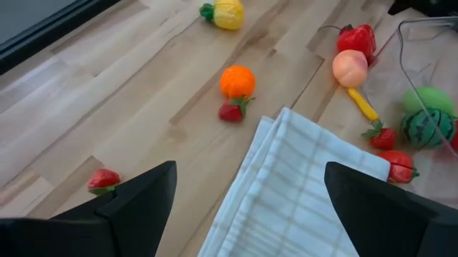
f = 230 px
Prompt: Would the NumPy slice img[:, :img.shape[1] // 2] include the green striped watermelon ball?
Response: no

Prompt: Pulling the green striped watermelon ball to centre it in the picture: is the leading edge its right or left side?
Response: left

